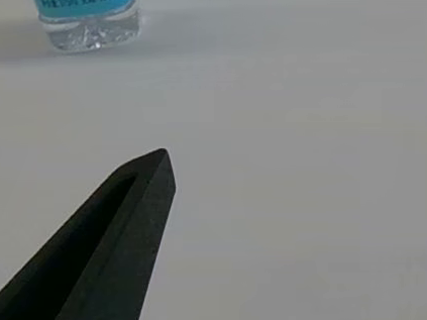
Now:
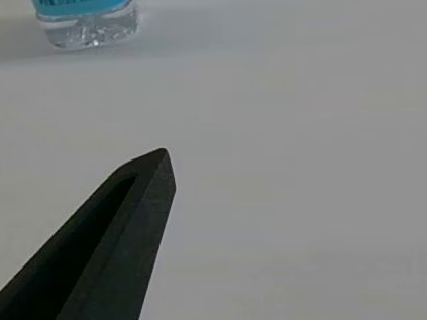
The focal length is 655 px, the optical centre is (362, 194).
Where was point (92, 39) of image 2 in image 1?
[94, 41]
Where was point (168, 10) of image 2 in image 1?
[169, 12]
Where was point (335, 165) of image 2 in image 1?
[335, 166]
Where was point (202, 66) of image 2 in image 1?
[203, 68]
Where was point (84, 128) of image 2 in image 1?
[85, 130]
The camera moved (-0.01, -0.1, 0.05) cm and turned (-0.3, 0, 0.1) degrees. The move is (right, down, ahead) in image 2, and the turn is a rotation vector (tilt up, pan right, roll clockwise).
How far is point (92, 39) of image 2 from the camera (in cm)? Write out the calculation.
Match in image 1: (94, 41)
Lens distortion: small
Corrected for the turn = (94, 41) rotated by (0.3, 0, -0.1) degrees = (93, 38)
Shift in x = 93 − 92 = 1 px, too small to triangulate
Depth ≈ 38.7 cm
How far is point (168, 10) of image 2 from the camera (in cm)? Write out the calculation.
Match in image 1: (169, 12)
Lens distortion: small
Corrected for the turn = (169, 12) rotated by (0.3, 0, -0.1) degrees = (168, 9)
Shift in y = 9 − 10 = -1 px, too small to triangulate
Depth ≈ 42.2 cm
